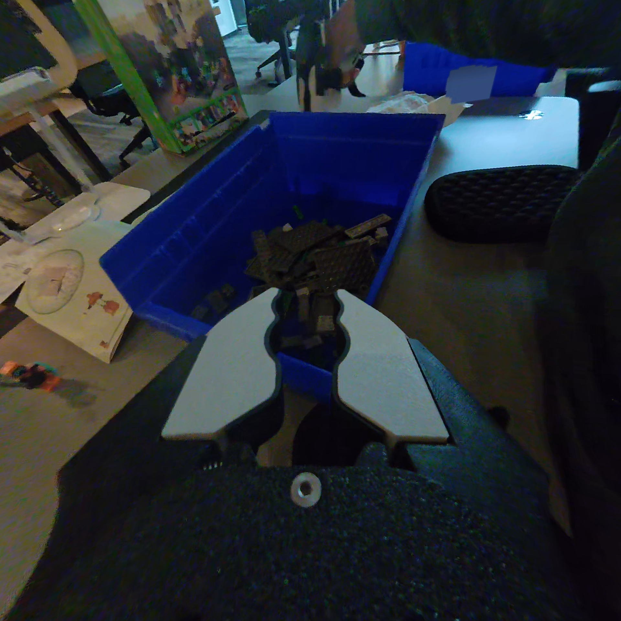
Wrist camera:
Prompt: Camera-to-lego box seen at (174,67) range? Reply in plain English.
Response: The camera is separated from the lego box seen at (174,67) by 47.0 cm.

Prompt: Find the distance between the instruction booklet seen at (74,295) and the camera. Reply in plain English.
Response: The distance from the camera to the instruction booklet seen at (74,295) comes out to 30.0 cm.

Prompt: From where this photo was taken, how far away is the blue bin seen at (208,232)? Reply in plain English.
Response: The photo places the blue bin seen at (208,232) at a depth of 28.9 cm.

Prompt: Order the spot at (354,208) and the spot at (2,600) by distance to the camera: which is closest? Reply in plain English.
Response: Of the spot at (354,208) and the spot at (2,600), the one in front from the camera's view is the spot at (2,600).

